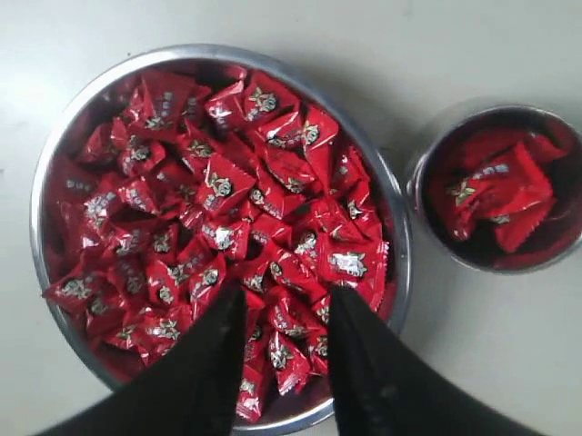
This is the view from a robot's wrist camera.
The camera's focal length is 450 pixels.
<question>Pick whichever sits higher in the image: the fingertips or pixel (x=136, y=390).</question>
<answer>The fingertips are higher in the image.</answer>
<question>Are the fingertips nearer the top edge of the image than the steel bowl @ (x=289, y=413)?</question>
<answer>Yes.</answer>
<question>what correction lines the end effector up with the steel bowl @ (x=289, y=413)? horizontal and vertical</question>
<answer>The move is 0.2 cm to the right and 14.3 cm down.</answer>
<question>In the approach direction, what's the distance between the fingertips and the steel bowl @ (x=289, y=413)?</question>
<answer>I'd say 10.7 cm.</answer>
